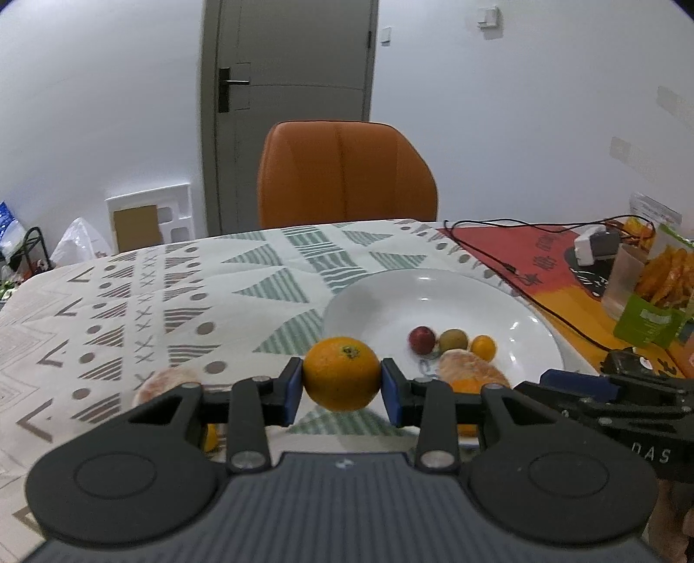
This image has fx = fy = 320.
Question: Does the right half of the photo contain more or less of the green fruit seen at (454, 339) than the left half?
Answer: more

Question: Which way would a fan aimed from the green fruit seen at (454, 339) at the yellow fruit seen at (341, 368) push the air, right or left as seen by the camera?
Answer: left

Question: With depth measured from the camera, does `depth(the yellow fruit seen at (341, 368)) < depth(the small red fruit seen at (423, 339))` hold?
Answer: yes

